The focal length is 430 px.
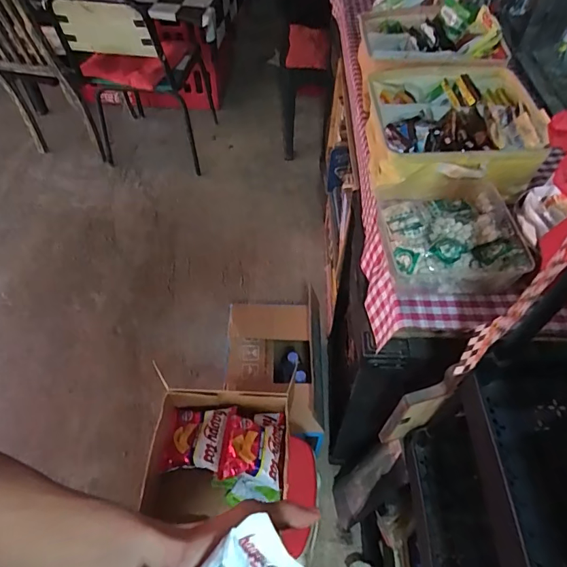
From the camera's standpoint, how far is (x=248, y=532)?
248mm

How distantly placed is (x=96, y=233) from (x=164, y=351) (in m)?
0.629

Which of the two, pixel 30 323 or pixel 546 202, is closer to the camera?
pixel 546 202

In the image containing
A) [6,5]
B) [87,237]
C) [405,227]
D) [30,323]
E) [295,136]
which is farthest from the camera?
[295,136]

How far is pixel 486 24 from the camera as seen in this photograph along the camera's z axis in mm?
893

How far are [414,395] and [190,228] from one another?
53.65 inches

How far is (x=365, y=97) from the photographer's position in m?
0.922

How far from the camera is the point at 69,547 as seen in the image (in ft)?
0.925

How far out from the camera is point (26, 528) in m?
0.292

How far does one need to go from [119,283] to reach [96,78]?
2.600 feet

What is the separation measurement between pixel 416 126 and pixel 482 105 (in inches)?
6.54

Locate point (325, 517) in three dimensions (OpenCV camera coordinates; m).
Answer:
(0.119, 0.666, 1.229)

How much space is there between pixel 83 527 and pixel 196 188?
69.26 inches

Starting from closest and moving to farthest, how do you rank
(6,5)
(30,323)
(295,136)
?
(6,5)
(30,323)
(295,136)

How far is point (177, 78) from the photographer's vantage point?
1.654 metres

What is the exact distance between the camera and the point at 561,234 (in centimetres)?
44.7

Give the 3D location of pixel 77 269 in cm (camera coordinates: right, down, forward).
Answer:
(-81.4, -5.5, 169.8)

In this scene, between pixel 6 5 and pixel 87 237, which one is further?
pixel 87 237

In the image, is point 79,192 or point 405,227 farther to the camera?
point 79,192

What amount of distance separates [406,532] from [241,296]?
101.8 cm

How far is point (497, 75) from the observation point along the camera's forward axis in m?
0.843

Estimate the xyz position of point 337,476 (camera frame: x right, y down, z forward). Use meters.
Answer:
(0.160, 0.572, 1.273)

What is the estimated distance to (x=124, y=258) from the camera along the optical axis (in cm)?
175.4
